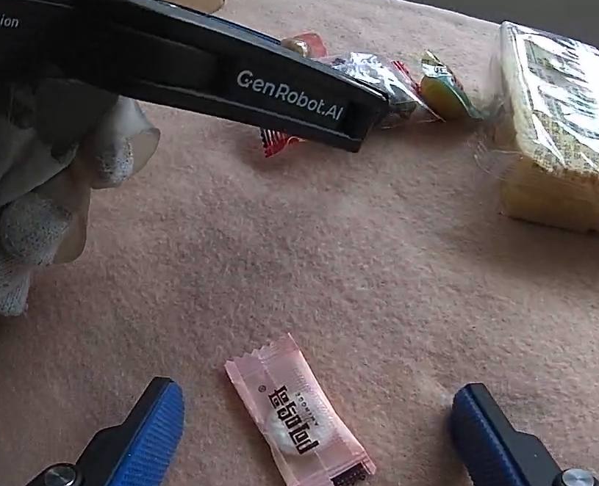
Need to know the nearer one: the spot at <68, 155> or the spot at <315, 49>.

The nearer one is the spot at <68, 155>.

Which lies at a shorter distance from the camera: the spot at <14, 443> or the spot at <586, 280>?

The spot at <14, 443> is closer.

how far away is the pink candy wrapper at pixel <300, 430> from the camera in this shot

Roughly 11.1 centimeters.

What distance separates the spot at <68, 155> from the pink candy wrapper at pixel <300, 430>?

Estimated: 10.2 centimeters.

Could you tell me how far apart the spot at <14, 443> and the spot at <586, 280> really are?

That's roughly 20.4 centimeters.

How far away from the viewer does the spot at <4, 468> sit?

Somewhere near 10.9 centimeters.

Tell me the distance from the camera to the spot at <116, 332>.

Close to 14.1 centimeters.

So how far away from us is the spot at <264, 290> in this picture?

The camera is 14.8 centimeters from the spot at <264, 290>.

